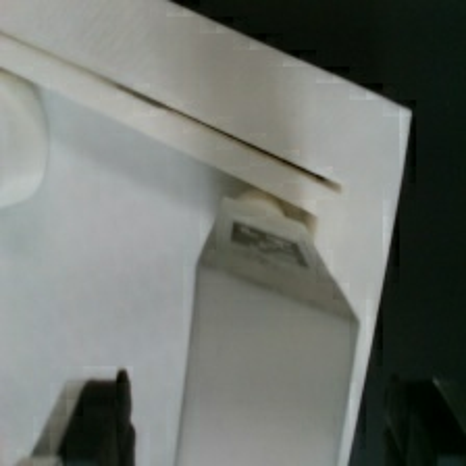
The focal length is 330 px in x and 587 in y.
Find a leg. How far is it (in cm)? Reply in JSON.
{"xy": [271, 313], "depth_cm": 6.1}
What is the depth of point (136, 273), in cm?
15.5
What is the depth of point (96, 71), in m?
0.122
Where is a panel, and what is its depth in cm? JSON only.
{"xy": [125, 250], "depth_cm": 15.4}
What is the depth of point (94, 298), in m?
0.157
